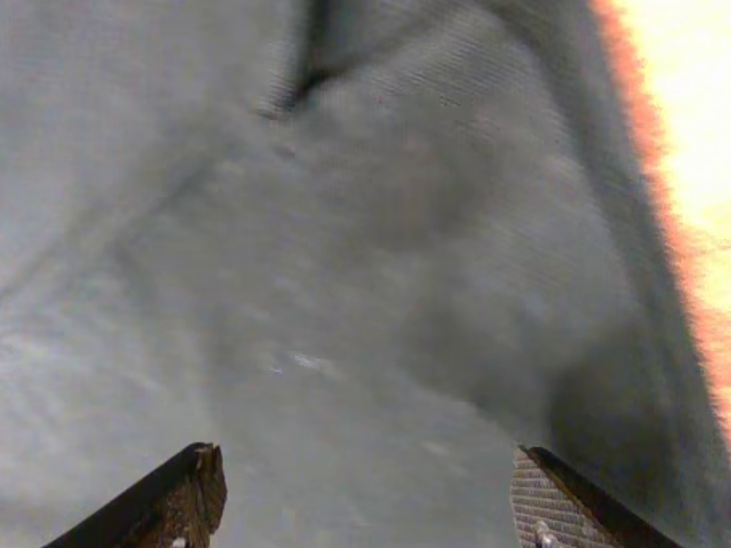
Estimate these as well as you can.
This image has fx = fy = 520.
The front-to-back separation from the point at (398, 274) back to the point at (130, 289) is 1.8 inches.
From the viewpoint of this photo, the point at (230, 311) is 5.6 inches away.
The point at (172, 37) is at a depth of 4.8 inches.
